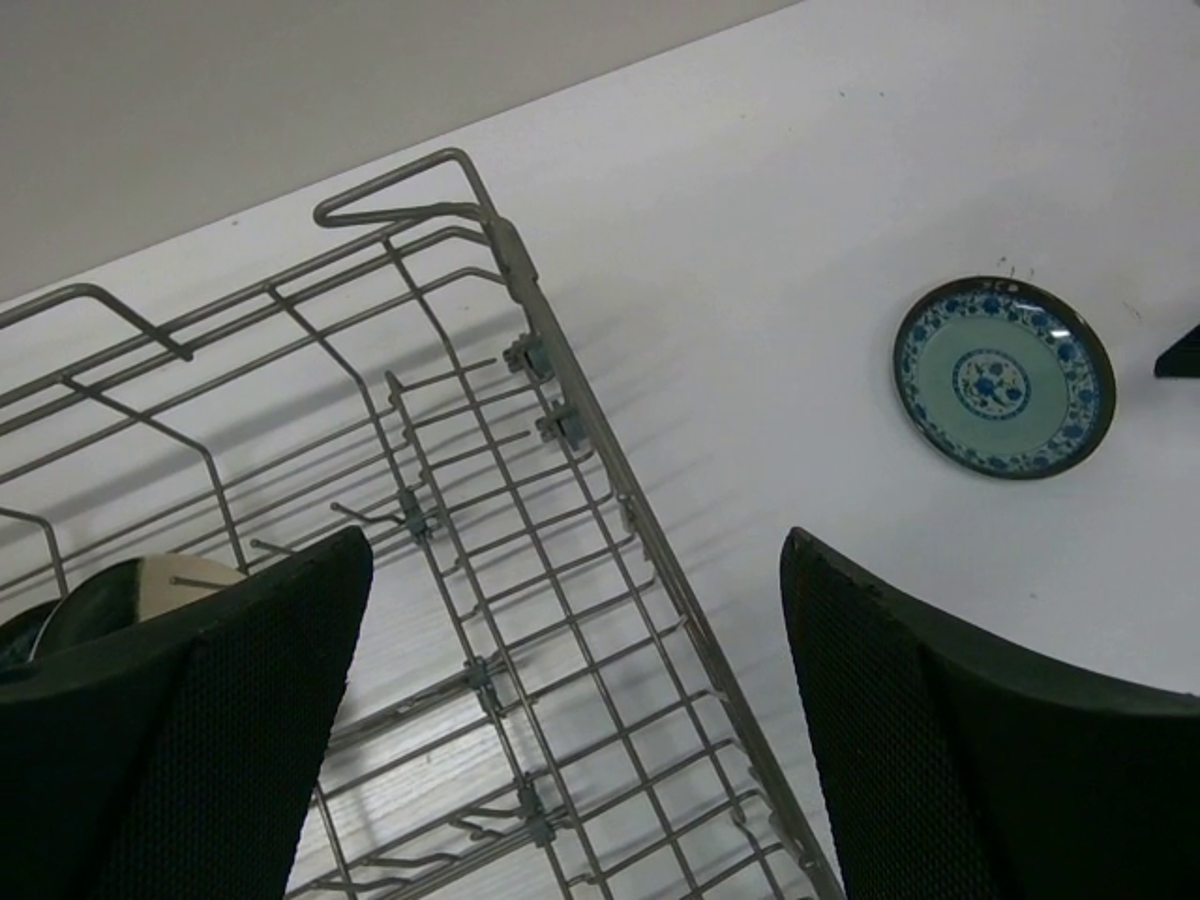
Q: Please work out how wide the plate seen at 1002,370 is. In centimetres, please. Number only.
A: 15.1
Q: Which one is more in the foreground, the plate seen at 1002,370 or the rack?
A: rack
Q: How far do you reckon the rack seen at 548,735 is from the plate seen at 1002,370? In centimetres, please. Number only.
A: 39.4
